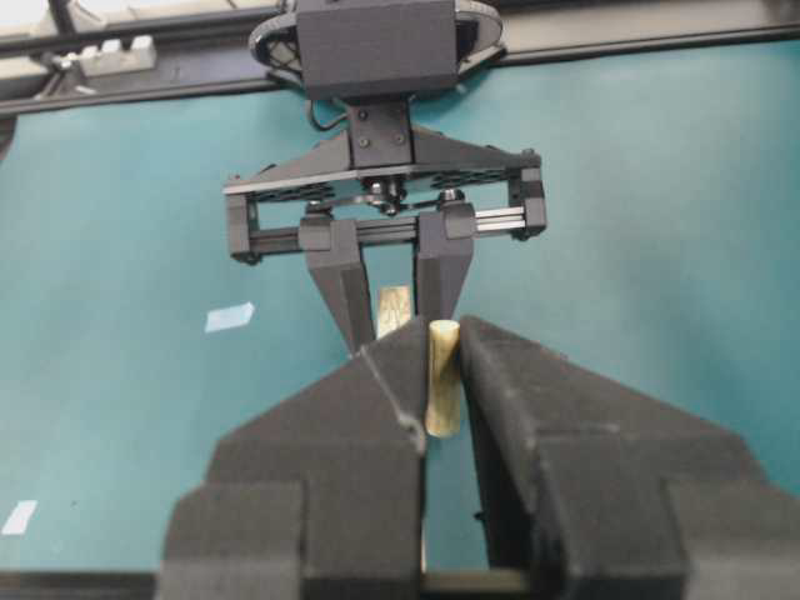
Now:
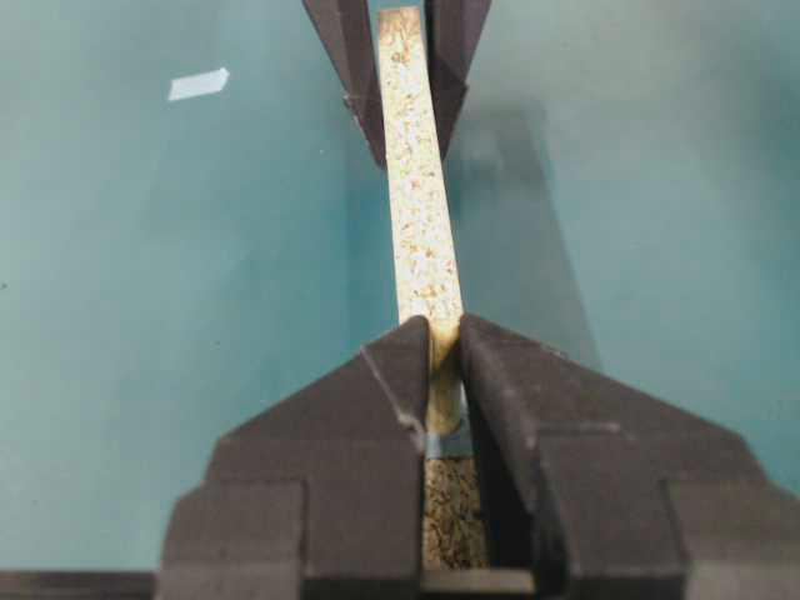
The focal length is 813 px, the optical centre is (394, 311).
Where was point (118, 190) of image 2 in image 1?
[161, 414]
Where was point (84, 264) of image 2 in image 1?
[133, 481]
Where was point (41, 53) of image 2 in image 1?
[103, 281]
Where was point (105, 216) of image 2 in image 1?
[151, 438]
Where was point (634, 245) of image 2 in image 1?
hidden
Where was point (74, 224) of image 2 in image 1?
[125, 444]
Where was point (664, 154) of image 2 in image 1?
hidden
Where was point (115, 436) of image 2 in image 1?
out of view
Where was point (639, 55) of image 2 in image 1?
[584, 305]
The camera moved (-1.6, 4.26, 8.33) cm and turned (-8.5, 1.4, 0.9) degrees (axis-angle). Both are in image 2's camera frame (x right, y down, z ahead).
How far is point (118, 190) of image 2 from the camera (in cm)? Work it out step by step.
Same point in image 1: (161, 414)
Lens distortion: small
With the camera's turn undone = (161, 414) rotated by (8.5, -1.4, -0.9) degrees = (142, 297)
Disparity in y = 297 - 190 = 107 px
Pixels from centre = 297 - 311 = -14 px
Depth = (focal length × move down - pixels from centre × move ahead) / disparity = (813 × 4.26 - (-14) × 8.33) / 107 = (3463.38 - (-116.62)) / 107 = 3580 / 107 = 33.5 cm
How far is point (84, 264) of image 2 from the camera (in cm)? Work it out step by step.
Same point in image 1: (133, 481)
Lens distortion: small
With the camera's turn undone = (133, 481) rotated by (8.5, -1.4, -0.9) degrees = (118, 363)
Disparity in y = 363 - 264 = 99 px
Pixels from centre = 363 - 311 = 52 px
Depth = (focal length × move down - pixels from centre × move ahead) / disparity = (813 × 4.26 - 52 × 8.33) / 99 = (3463.38 - 433.16) / 99 = 3030.22 / 99 = 30.6 cm
